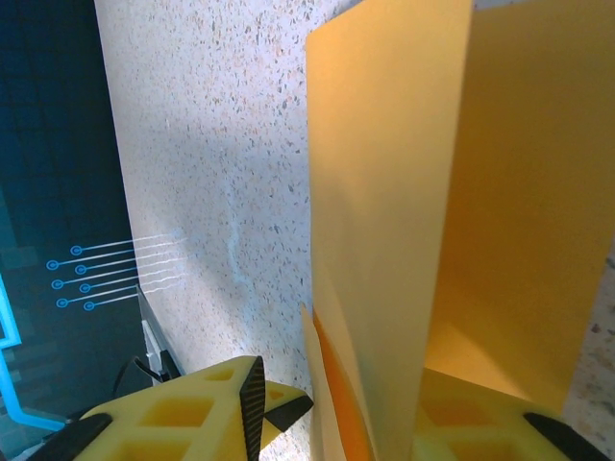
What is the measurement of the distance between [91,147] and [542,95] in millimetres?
678

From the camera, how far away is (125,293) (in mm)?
712

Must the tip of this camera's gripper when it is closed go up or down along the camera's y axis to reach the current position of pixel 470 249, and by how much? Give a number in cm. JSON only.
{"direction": "up", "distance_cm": 3.1}

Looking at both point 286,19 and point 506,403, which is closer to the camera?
point 506,403

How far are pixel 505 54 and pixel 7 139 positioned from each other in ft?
2.289

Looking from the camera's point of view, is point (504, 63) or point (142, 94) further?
point (142, 94)

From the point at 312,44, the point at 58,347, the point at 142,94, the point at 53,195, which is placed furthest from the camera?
the point at 58,347

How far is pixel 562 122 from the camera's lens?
0.073 metres

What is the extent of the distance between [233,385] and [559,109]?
0.275 feet

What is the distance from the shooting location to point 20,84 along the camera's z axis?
54.8cm

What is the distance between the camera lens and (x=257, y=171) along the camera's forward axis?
19.1 centimetres

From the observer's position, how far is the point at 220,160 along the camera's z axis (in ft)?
0.759

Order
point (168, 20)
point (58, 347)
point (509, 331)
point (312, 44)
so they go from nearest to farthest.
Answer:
point (509, 331), point (312, 44), point (168, 20), point (58, 347)

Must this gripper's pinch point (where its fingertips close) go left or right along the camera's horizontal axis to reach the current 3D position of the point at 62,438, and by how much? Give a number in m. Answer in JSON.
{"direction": "left", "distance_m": 0.039}

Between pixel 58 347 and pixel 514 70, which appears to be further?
pixel 58 347

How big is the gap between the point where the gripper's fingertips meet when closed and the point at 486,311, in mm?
46

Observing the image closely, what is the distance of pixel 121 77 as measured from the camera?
46.5cm

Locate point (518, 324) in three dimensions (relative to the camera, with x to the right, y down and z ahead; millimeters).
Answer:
(49, 21, 88)

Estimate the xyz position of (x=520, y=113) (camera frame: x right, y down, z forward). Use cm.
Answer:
(4.5, -2.6, 7.9)

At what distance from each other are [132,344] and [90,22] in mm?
572

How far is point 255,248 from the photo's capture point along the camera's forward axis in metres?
0.211

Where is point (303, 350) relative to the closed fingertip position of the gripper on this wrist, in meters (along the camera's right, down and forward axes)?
(-0.004, 0.022, 0.092)

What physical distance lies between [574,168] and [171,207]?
34.6 centimetres

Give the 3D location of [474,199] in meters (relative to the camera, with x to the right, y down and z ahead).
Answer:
(0.041, -0.009, 0.092)

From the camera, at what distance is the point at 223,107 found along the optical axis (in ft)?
0.695

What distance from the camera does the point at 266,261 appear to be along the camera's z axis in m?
0.201

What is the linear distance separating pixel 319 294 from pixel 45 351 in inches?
28.95
